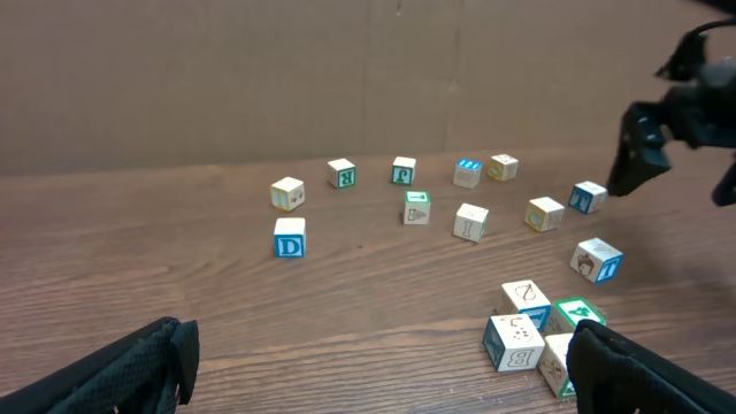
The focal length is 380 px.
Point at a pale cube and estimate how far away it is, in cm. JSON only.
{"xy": [288, 189], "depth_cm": 45.7}
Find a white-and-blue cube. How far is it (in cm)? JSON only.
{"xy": [290, 231], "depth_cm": 37.8}
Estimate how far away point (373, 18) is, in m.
0.537
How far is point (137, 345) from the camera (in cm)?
7.6
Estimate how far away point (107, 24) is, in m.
0.477
